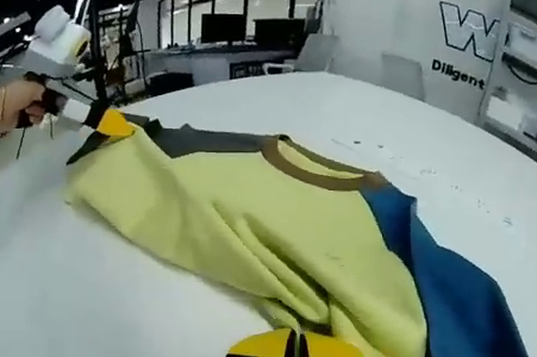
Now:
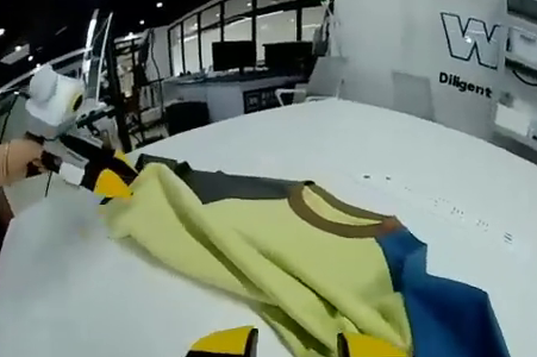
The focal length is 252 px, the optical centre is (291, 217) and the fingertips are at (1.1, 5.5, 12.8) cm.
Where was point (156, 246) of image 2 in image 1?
[115, 211]
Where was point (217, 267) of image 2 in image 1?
[181, 233]
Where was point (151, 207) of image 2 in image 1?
[113, 167]
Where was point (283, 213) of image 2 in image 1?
[257, 165]
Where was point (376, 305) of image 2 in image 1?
[369, 276]
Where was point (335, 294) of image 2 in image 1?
[319, 268]
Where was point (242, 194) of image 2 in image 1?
[211, 148]
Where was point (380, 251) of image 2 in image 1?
[366, 206]
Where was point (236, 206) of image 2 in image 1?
[205, 160]
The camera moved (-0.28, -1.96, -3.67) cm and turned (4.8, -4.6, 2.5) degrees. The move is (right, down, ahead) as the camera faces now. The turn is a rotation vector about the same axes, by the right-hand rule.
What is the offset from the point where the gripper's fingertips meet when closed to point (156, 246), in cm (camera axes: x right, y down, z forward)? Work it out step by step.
Match in image 1: (115, 211)
Lens distortion: too large to triangulate
Depth ≈ 22.9 cm
Right of the camera ≈ -13.8 cm
Down from the camera ≈ 3.0 cm
Offset = (right, down, depth) - fingertips = (-13.8, 3.0, 22.9) - (1.1, 5.5, 12.8) = (-14.9, -2.5, 10.1) cm
Would the fingertips close on that exact spot? no
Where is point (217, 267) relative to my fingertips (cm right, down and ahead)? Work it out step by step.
Match in image 1: (181, 233)
Lens distortion: too large to triangulate
Depth ≈ 21.2 cm
Right of the camera ≈ -6.6 cm
Down from the camera ≈ 4.4 cm
Offset = (right, down, depth) - fingertips = (-6.6, 4.4, 21.2) - (1.1, 5.5, 12.8) = (-7.7, -1.1, 8.4) cm
Would the fingertips close on that exact spot? no
